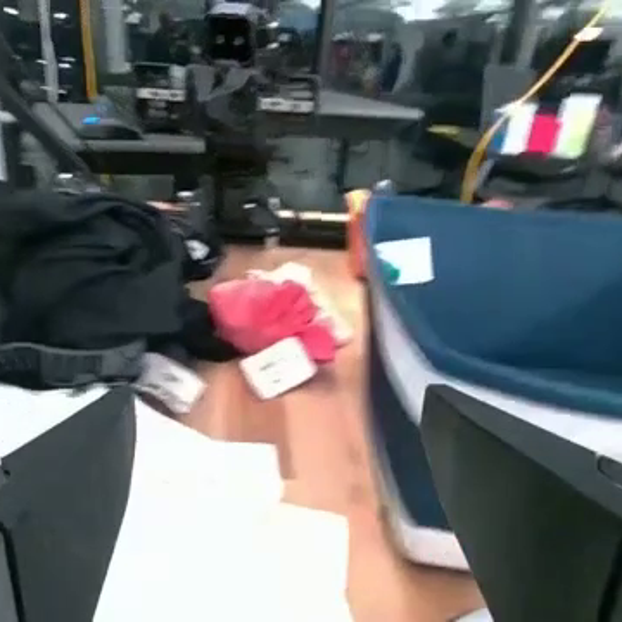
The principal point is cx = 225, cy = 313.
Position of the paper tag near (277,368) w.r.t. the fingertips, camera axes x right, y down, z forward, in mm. 24, 25, 323
